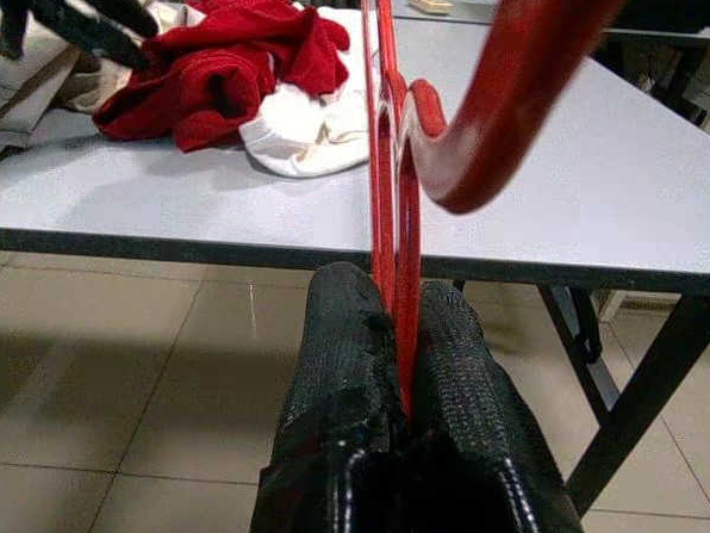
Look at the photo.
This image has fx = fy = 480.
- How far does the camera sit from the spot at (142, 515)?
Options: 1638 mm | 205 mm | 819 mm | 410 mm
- 819 mm
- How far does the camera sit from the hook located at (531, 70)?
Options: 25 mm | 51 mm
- 51 mm
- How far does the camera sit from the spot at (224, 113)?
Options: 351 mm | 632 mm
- 351 mm
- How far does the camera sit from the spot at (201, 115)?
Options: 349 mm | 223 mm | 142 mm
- 349 mm
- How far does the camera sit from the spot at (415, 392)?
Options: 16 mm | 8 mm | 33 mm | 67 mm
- 67 mm
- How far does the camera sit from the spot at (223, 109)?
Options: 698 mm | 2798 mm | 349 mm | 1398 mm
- 349 mm
